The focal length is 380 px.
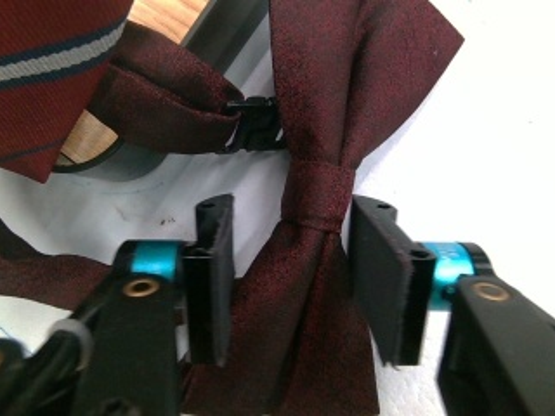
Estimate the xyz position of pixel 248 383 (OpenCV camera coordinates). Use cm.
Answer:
(-0.7, 4.4, 9.3)

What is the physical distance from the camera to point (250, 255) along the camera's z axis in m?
0.116

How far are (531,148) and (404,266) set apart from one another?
0.076 metres

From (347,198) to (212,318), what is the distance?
4.4cm

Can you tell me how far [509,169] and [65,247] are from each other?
0.457 ft

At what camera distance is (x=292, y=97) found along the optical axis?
0.091 m

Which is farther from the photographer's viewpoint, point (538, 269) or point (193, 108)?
point (538, 269)

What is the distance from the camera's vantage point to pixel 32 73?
2.59 inches

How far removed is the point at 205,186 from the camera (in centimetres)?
11.7

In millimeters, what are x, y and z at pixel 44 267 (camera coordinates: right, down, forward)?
(-59, 15, 92)

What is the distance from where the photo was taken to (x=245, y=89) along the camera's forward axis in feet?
0.389

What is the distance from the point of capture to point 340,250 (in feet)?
0.292

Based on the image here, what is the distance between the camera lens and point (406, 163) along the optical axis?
11.5cm

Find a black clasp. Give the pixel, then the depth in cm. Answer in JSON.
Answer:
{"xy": [255, 125], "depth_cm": 10.2}

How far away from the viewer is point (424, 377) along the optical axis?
4.41 inches

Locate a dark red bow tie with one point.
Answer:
(313, 208)

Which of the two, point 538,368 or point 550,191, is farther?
point 550,191

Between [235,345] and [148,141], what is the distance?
0.172ft

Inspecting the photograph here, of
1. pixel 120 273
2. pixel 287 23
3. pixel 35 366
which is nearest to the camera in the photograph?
pixel 35 366
